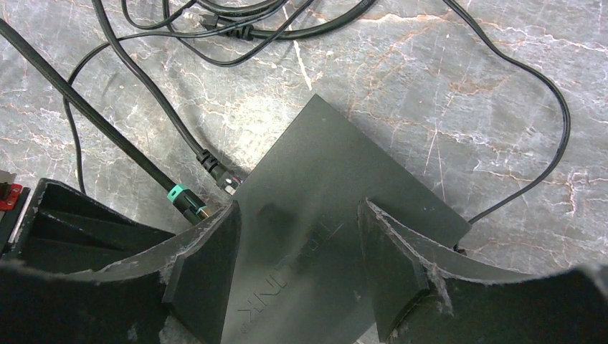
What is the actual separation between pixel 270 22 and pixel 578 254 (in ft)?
0.69

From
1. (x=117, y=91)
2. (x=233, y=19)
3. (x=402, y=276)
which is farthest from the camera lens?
(x=117, y=91)

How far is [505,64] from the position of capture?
0.524 feet

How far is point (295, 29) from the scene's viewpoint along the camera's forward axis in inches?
7.36

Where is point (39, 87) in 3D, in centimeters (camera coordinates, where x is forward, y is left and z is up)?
(23.9, 20.5, 6.6)

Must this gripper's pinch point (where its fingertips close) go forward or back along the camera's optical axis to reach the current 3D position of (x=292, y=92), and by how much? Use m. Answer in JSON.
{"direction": "forward", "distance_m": 0.039}

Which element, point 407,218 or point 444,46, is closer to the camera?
point 407,218

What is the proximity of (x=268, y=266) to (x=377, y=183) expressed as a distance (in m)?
0.07

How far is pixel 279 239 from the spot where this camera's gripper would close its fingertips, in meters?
0.03

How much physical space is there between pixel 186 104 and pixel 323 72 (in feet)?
0.31

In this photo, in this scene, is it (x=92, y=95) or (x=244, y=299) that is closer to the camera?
(x=244, y=299)

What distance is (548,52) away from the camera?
15.5cm

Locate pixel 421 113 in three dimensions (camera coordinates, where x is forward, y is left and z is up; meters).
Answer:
(0.170, -0.065, 0.033)

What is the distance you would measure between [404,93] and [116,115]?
19.6 cm

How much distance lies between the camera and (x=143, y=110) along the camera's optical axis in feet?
0.71

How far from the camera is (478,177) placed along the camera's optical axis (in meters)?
0.16

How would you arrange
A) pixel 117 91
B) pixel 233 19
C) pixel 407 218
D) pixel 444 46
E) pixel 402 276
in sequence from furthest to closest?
pixel 117 91
pixel 233 19
pixel 444 46
pixel 407 218
pixel 402 276

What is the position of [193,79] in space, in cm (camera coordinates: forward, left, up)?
(20.5, 7.2, 6.2)

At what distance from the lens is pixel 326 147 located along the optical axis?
157 millimetres

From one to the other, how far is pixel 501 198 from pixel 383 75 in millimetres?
91

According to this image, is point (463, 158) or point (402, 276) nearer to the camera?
point (402, 276)

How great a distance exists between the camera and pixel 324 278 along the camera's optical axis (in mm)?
158

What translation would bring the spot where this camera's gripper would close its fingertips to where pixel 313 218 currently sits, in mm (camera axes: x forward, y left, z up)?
(9, -7, -6)

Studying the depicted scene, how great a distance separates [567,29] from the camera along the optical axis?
0.15 metres

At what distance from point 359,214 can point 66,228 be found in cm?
14.2

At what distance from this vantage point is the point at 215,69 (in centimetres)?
20.1

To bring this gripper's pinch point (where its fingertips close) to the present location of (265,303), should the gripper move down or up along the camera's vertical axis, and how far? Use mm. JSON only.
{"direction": "down", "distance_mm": 54}
